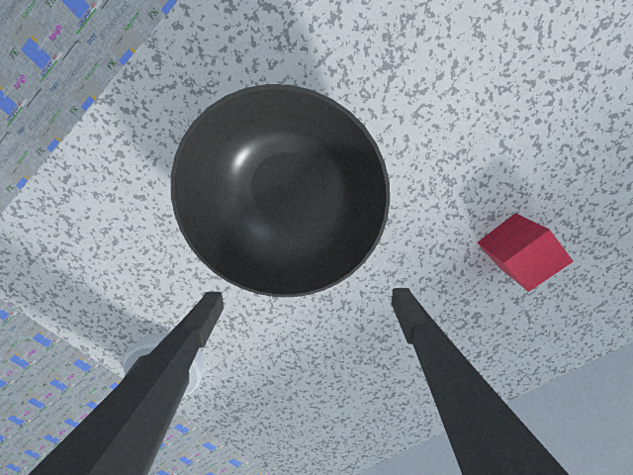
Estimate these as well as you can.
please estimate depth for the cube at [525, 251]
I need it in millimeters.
250 mm
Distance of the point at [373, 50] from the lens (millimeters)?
228 mm
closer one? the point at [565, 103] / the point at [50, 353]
The point at [565, 103]
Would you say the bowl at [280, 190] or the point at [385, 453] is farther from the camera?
The point at [385, 453]
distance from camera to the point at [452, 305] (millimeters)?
327 mm
